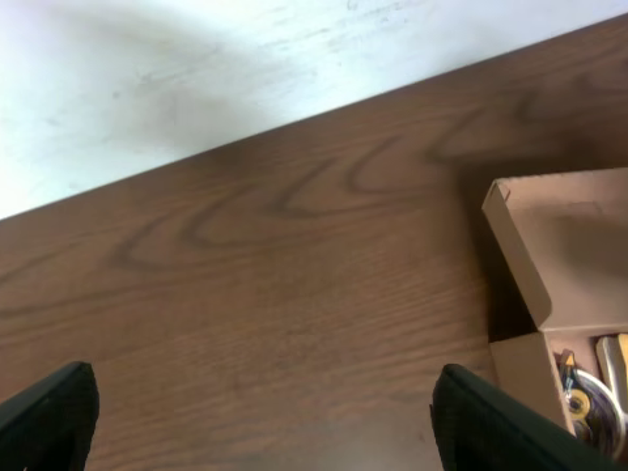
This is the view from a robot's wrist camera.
To line the gripper up with the box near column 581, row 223, it needs to move 11.9 inches right.
